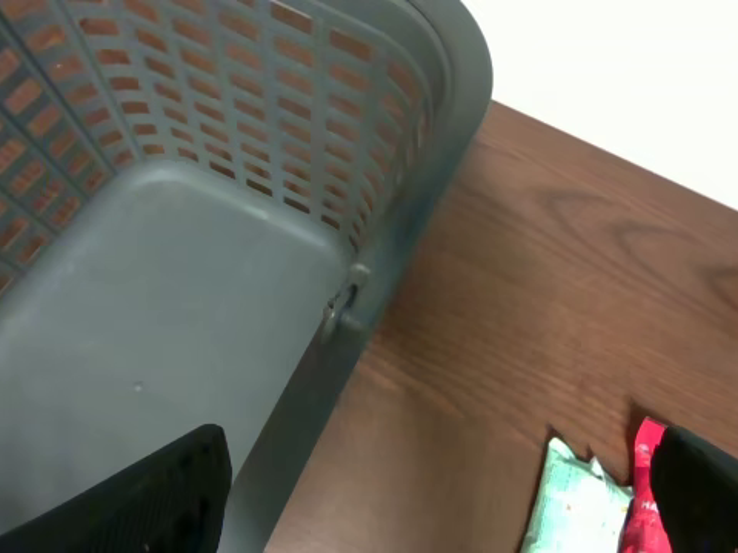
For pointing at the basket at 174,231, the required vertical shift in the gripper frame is down.
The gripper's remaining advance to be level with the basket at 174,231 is 351 mm.
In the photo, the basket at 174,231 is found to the left of the gripper.
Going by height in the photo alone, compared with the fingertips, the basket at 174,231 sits higher.
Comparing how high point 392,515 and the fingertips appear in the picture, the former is lower.
